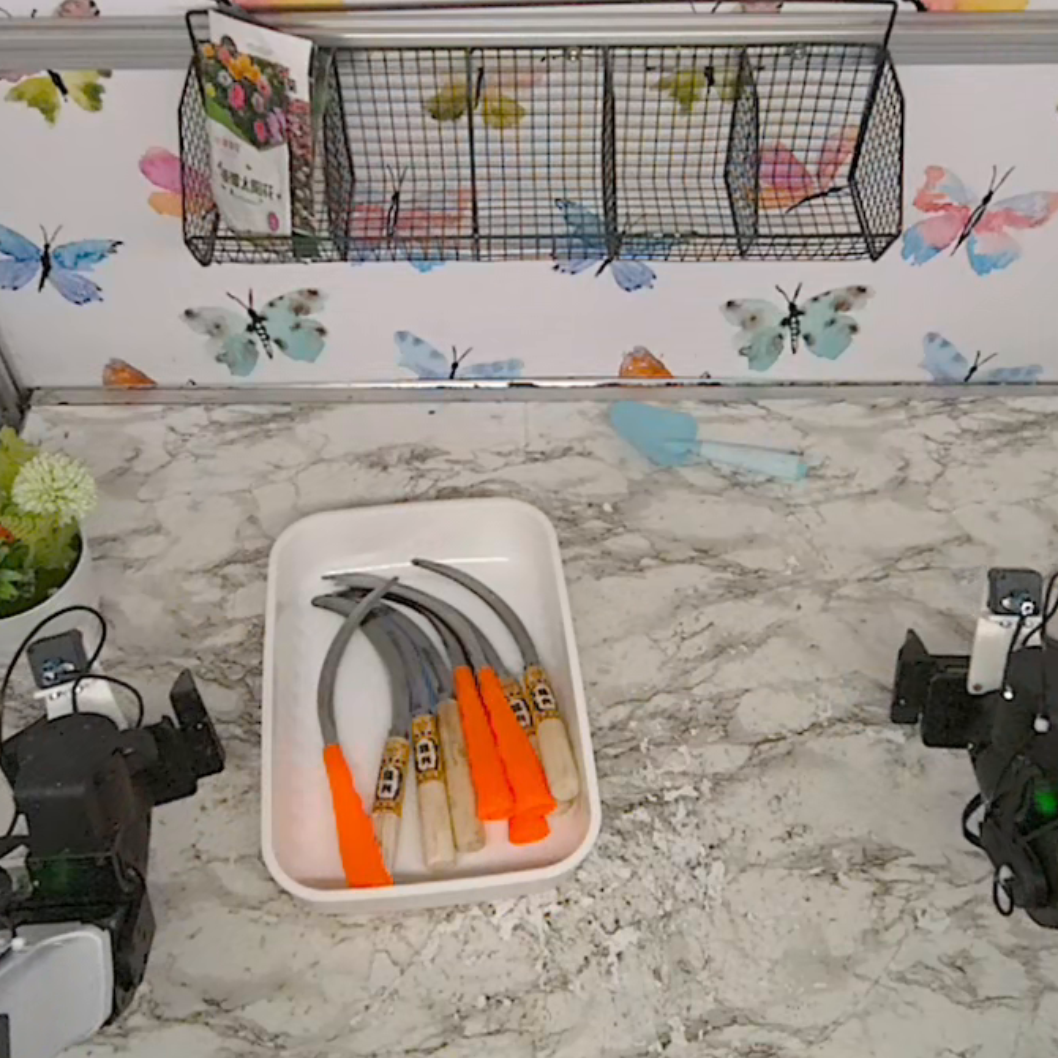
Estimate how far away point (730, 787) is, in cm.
95.8
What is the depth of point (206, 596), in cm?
108.2
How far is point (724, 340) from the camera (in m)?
1.239
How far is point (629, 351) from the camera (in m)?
1.261
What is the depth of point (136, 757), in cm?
80.7
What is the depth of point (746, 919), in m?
0.892
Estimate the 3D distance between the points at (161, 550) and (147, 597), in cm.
6.6
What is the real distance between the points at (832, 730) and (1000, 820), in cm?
24.7
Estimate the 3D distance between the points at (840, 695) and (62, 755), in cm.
63.0
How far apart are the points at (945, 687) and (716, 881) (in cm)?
22.7
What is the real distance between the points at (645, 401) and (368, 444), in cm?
28.7
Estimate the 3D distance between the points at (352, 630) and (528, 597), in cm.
15.7
